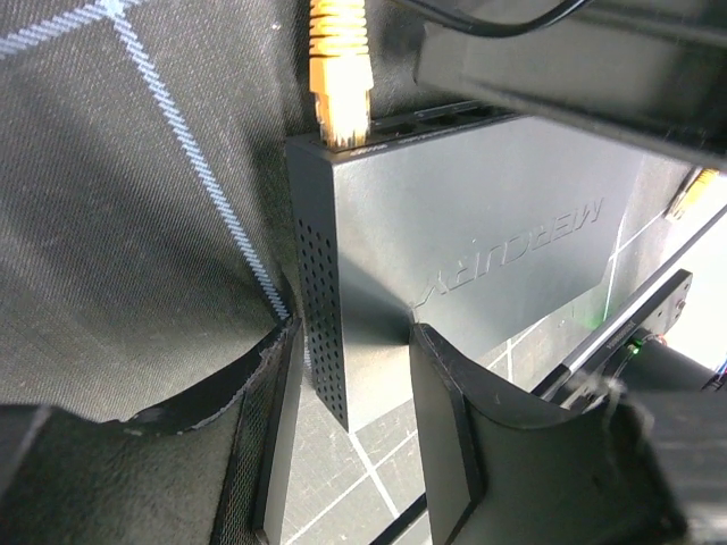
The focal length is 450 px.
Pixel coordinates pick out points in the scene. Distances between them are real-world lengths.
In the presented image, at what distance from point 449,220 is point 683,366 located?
301 millimetres

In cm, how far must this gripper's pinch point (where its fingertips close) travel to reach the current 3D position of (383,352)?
1.2

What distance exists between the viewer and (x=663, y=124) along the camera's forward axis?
0.10m

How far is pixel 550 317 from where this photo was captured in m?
0.28

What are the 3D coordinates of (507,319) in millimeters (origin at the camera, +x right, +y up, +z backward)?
(60, -19, -187)

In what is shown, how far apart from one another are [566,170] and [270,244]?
0.11 meters

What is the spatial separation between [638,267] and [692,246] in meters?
0.10

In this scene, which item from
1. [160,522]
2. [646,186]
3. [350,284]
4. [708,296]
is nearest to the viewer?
[160,522]

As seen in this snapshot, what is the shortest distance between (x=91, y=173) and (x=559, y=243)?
0.17 metres

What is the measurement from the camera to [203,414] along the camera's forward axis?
7.3cm

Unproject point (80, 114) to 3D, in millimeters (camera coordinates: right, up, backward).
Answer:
(-58, 33, -91)

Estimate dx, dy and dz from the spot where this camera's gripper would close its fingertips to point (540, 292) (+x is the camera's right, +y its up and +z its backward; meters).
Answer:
(0.080, 0.011, -0.045)

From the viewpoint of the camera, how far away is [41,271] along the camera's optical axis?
99 mm

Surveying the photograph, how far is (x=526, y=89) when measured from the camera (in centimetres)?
10.7

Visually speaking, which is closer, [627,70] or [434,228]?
[627,70]

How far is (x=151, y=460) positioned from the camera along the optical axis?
0.05 m

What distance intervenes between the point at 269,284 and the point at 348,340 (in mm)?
30

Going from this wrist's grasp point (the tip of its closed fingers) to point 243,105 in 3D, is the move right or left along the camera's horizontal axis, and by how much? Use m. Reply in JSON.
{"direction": "left", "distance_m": 0.026}

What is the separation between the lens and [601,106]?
103 mm

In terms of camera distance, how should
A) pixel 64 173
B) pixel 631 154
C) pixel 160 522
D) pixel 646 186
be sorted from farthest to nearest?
pixel 646 186 → pixel 631 154 → pixel 64 173 → pixel 160 522

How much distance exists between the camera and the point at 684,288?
38.7cm

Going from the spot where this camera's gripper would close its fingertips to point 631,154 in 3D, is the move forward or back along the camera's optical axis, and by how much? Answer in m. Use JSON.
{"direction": "forward", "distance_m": 0.039}

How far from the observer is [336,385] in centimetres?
14.8

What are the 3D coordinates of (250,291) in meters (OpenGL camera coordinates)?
(-0.035, -0.005, -0.135)

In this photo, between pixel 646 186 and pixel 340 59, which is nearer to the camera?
pixel 340 59

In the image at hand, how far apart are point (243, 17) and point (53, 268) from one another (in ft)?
0.23

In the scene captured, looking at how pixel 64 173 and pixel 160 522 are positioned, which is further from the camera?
pixel 64 173
